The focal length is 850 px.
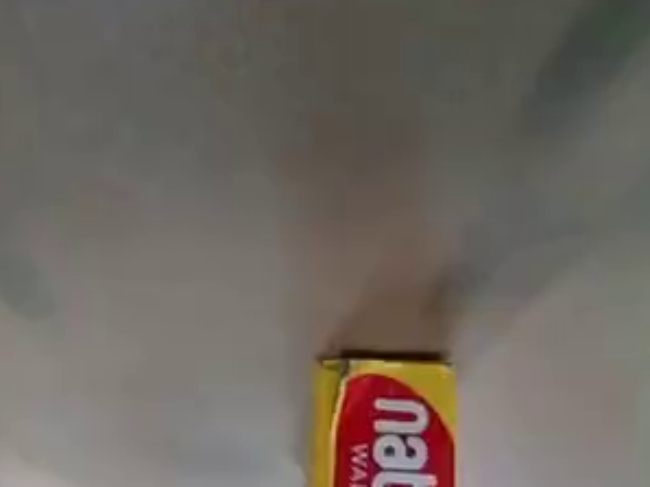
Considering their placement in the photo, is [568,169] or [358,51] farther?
[568,169]

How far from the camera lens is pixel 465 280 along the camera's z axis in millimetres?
180

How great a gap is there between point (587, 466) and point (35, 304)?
0.334 m

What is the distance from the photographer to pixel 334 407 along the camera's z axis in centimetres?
22.3

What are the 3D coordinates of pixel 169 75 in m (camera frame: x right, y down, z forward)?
(-0.020, -0.021, 0.108)

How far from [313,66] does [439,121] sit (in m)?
0.023

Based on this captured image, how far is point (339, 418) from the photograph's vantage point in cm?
21.8

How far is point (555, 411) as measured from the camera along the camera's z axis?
11.99 inches

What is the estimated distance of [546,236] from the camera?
0.532ft

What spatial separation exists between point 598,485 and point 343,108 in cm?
45.3

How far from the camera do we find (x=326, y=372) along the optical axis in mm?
226

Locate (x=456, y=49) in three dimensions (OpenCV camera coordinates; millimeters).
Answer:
(16, -23, 108)

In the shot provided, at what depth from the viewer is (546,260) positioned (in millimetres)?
172

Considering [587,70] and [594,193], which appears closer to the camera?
[587,70]

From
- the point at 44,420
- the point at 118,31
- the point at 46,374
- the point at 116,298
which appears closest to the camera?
the point at 118,31

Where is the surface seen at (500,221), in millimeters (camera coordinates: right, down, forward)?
(30, -3, 155)

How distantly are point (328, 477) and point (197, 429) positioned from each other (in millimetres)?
112

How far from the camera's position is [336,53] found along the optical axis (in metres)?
0.107

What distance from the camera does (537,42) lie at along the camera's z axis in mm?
108

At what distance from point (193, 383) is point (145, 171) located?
13.3cm

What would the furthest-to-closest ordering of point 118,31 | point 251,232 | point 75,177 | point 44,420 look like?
1. point 44,420
2. point 251,232
3. point 75,177
4. point 118,31

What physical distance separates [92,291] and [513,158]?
0.298 feet

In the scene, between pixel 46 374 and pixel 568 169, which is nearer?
pixel 568 169
